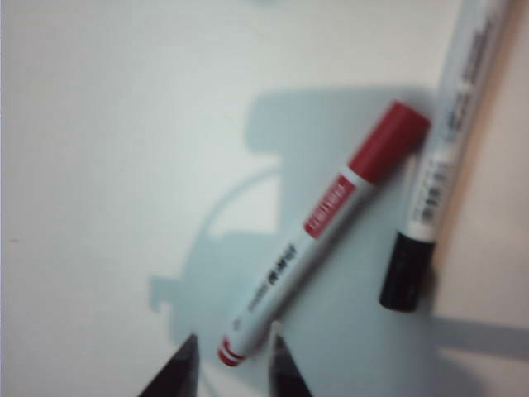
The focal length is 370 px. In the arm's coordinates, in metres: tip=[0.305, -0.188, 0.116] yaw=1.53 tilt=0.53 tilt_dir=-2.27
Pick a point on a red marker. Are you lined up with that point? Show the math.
Red marker: at (326, 227)
Spot straight below the gripper: (323, 259)
Error right in the image ~ 0.002 m
Error up in the image ~ 0.015 m
Image right, in the arm's axes = (cos(yaw), sin(yaw)) = (cos(1.53), sin(1.53)) = (0.041, 0.999)
Image up, in the arm's axes = (-sin(yaw), cos(yaw)) = (-0.999, 0.041)
Move = error right * image right + error up * image up = 0.002 * (0.041, 0.999) + 0.015 * (-0.999, 0.041) = (-0.015, 0.003) m
Target = tip + move = (0.305, -0.188) + (-0.015, 0.003) = (0.290, -0.185) m
Distance to move = sqrt((-0.015)**2 + 0.003**2) = 0.015 m
Lined up (within 0.02 m)? 0.015 < 0.02, so yes
